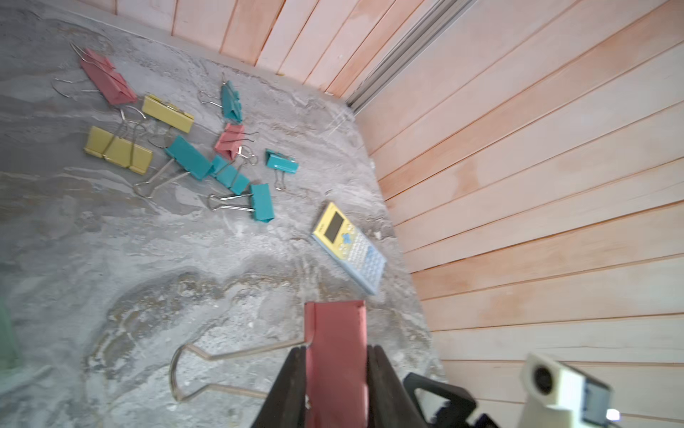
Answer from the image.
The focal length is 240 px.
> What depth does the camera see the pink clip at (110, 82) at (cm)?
26.1 cm from the camera.
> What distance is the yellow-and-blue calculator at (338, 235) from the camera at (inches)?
Somewhere near 16.3 in.
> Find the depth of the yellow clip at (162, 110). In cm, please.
I'd say 28.0 cm.
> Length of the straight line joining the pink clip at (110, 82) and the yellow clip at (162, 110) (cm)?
Around 5.1 cm, point to point.
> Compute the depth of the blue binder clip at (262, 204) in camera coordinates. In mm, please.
The camera is 331 mm from the blue binder clip at (262, 204).
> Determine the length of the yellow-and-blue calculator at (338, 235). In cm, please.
close to 16.3 cm
